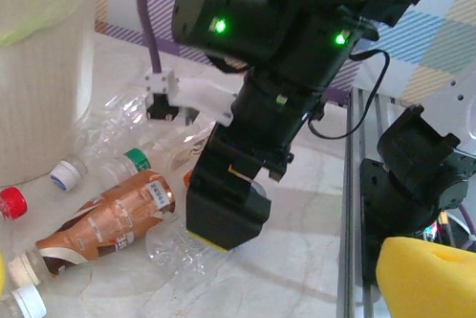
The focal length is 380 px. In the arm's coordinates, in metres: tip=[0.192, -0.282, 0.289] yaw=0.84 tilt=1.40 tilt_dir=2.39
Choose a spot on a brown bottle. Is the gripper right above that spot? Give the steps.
Brown bottle: pixel (117, 218)
Going straight down, the gripper lands: below the picture
Error right in the picture ≈ -0.043 m
Error up in the picture ≈ 0.177 m
Picture right, in the arm's axes = (cos(yaw), sin(yaw)) = (cos(0.84), sin(0.84)) = (0.667, 0.745)
Picture up, in the arm's axes = (-sin(yaw), cos(yaw)) = (-0.745, 0.667)
Move = error right · picture right + error up · picture up = -0.043 · (0.667, 0.745) + 0.177 · (-0.745, 0.667) = (-0.161, 0.086) m
Target = tip + move = (0.192, -0.282) + (-0.161, 0.086) = (0.031, -0.196) m
Length of the move = √((-0.161)² + 0.086²) = 0.183 m
Lined up (within 0.02 m)? 0.183 ≥ 0.02, so no
